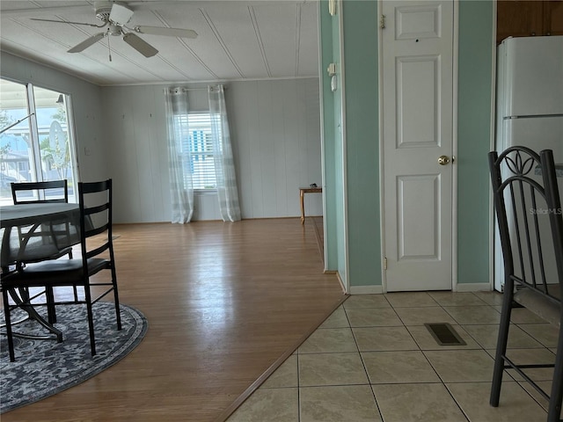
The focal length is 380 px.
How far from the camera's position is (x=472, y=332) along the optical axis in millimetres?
2178

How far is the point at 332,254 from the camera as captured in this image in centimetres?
345

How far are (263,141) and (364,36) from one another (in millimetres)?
4132

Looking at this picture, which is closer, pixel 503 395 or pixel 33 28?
pixel 503 395

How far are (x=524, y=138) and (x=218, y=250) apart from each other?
329cm

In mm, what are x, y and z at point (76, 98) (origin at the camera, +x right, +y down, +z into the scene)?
(-3165, -1742, 5902)

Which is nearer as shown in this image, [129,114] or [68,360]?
[68,360]

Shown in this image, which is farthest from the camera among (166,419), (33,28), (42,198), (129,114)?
(129,114)

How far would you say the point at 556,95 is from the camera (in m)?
2.48

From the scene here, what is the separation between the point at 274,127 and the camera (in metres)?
6.65

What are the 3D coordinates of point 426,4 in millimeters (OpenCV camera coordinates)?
(978, -1395, 2590)

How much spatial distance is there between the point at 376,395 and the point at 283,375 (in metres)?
0.44

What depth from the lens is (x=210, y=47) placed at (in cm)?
468

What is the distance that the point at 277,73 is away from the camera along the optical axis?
625cm

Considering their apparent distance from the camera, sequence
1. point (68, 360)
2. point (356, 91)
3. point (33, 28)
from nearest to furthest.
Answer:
point (68, 360) → point (356, 91) → point (33, 28)

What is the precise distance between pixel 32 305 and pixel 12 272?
0.25 meters

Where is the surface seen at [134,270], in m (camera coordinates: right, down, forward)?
(-1.48, 0.60, 3.84)

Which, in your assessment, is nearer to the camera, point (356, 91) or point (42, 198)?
point (356, 91)

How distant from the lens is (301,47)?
16.0 ft

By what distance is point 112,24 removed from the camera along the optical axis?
322cm

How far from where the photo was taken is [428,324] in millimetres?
2305

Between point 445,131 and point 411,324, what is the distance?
135 centimetres

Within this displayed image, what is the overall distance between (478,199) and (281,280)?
5.48 ft
